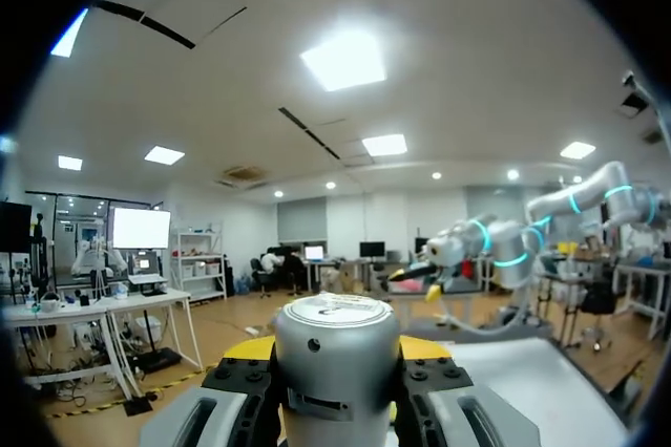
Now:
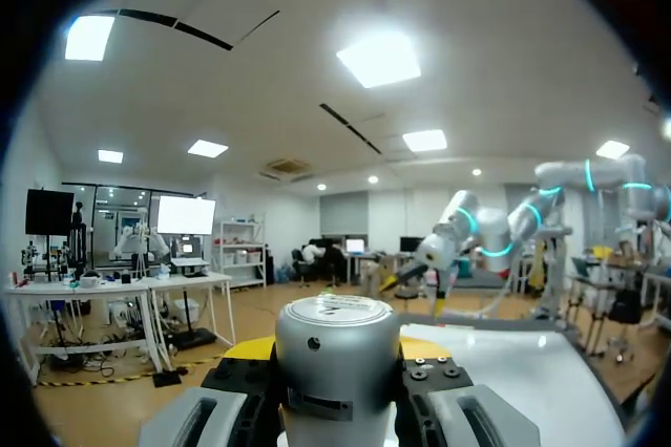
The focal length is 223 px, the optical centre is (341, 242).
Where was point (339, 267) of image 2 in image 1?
[299, 275]
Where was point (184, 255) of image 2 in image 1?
[141, 271]
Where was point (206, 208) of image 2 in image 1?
[161, 219]
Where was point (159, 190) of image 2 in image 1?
[116, 199]
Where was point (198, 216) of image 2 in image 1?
[155, 228]
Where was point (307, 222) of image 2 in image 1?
[264, 231]
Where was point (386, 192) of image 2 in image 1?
[345, 197]
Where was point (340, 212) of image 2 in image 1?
[298, 219]
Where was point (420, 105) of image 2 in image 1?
[382, 109]
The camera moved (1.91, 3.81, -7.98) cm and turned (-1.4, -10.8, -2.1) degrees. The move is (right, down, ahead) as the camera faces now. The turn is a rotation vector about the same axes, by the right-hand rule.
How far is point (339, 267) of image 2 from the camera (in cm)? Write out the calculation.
Match in image 1: (299, 275)
Lens distortion: small
With the camera's turn undone = (299, 275) rotated by (1.4, 10.8, 2.1) degrees = (341, 268)
Shift in x = 341 - 339 = 2 px, too small to triangulate
Depth ≈ 553.0 cm
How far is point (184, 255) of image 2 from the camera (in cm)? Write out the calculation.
Match in image 1: (141, 271)
Lens distortion: too large to triangulate
Depth ≈ 180.4 cm
